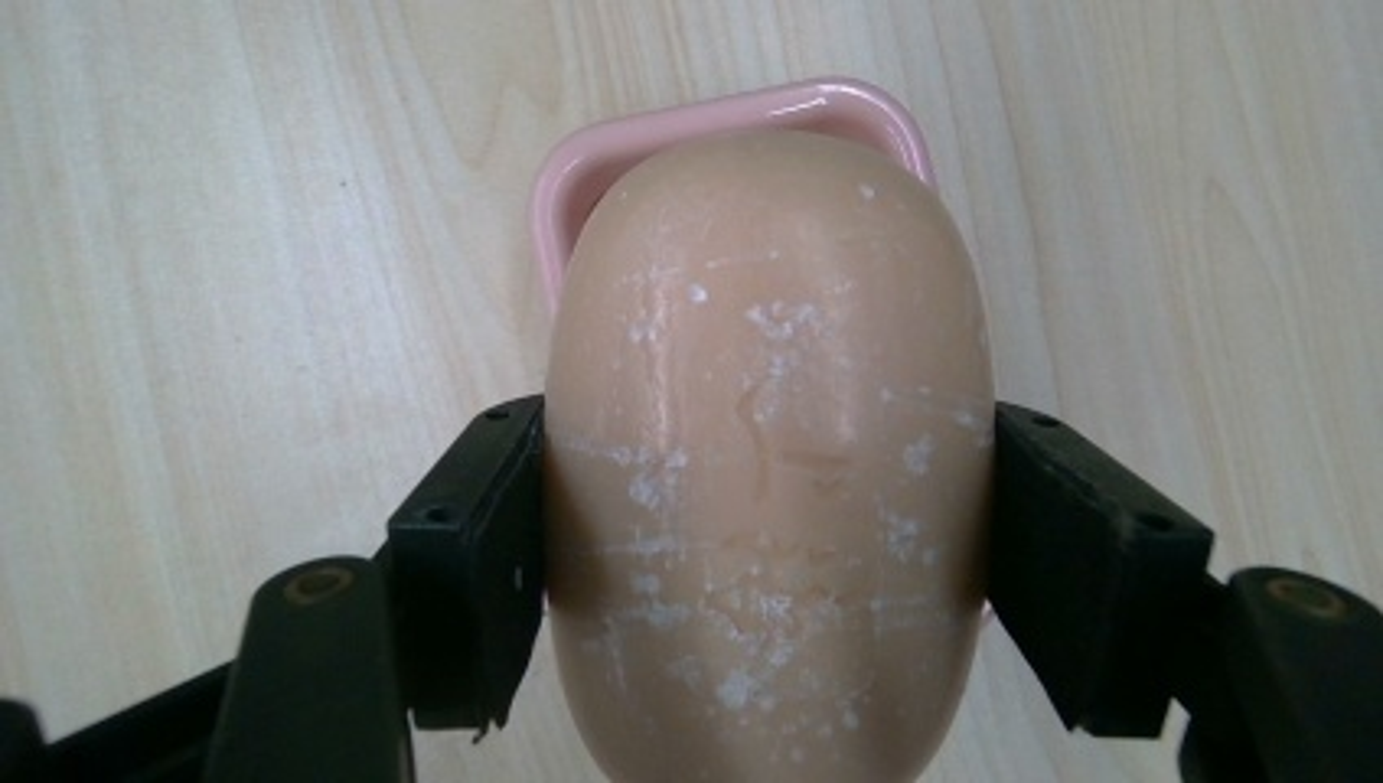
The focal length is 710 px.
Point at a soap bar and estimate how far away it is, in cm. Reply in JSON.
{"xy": [771, 448], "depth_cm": 7.3}
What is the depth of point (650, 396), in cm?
7.5
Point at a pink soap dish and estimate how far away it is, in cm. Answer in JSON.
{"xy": [836, 106], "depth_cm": 14.8}
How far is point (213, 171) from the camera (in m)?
0.173
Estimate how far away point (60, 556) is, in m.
0.171
